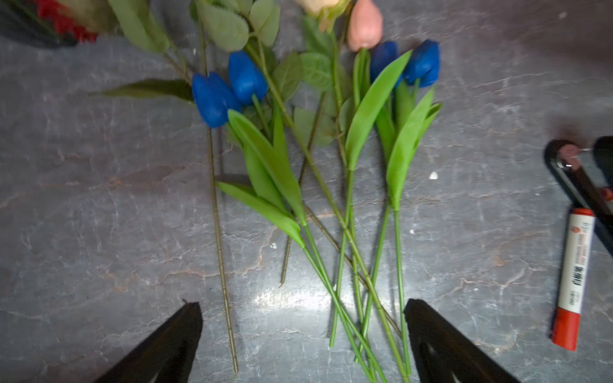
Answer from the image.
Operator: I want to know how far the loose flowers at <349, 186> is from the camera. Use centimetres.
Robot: 22.2
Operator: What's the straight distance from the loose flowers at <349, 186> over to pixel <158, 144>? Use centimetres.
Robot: 20.3
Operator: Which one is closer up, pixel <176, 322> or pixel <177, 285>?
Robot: pixel <176, 322>
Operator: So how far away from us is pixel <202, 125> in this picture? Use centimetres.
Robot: 22.8
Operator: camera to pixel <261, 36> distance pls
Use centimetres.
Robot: 20.6
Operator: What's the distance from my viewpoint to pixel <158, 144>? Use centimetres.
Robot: 22.5
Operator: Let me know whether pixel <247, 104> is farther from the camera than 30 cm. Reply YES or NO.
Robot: NO
